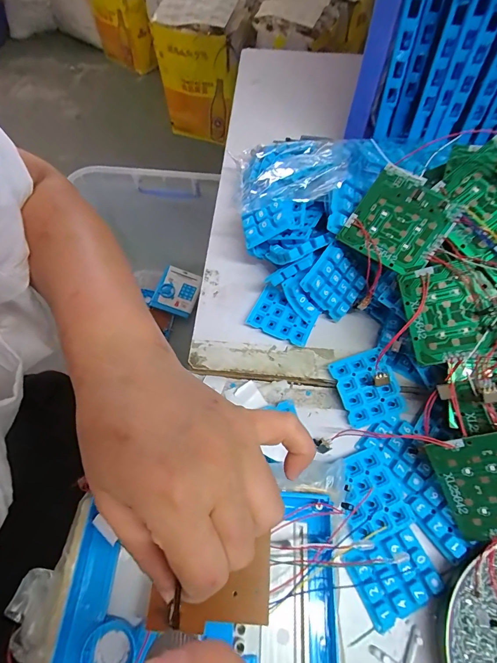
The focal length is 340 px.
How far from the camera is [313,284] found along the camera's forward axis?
11.77 inches

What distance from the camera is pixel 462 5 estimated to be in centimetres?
32.8

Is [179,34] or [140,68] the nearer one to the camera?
[179,34]

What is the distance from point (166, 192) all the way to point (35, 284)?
2.537 ft

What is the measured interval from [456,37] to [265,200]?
25.5 centimetres

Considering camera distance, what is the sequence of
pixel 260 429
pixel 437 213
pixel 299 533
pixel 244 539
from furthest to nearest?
pixel 437 213 → pixel 299 533 → pixel 260 429 → pixel 244 539

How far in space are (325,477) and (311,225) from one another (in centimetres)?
21.6

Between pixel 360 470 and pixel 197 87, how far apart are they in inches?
57.89

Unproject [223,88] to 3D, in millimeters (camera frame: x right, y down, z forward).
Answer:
(-91, -894, 1261)

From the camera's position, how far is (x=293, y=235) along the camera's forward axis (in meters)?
0.317

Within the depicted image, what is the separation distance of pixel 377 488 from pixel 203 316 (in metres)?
0.213

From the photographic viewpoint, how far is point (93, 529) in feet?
0.750

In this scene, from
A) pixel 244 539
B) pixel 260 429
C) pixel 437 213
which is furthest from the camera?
pixel 437 213

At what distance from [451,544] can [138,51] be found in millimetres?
2150

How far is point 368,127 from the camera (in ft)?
1.543

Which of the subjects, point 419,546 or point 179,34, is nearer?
point 419,546

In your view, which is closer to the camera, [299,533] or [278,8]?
[299,533]

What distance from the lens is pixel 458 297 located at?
254 mm

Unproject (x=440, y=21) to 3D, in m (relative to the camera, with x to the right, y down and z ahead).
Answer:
(0.192, -0.310, 0.343)

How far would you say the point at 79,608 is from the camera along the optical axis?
0.693 feet

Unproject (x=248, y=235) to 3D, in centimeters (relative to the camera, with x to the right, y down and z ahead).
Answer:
(0.0, -9.0, 32.1)

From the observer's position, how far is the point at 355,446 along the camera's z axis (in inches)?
11.56

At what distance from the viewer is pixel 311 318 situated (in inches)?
12.68
